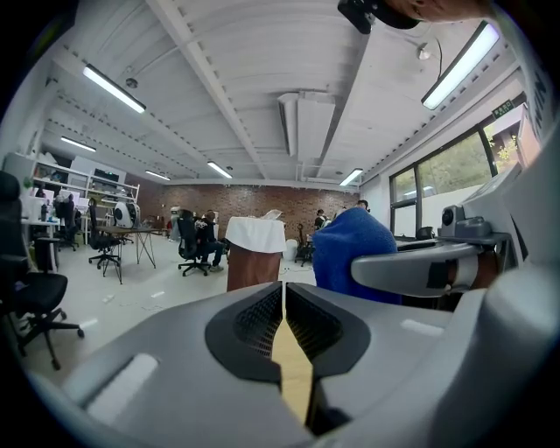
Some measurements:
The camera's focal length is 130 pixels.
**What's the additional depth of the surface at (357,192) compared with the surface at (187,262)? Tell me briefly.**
201cm farther.

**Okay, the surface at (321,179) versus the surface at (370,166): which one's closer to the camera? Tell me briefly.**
That's the surface at (370,166).

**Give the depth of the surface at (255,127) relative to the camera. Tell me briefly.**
I'd estimate 223cm.

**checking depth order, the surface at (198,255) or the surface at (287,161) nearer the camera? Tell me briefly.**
the surface at (198,255)

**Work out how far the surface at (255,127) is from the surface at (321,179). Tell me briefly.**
Approximately 265cm.

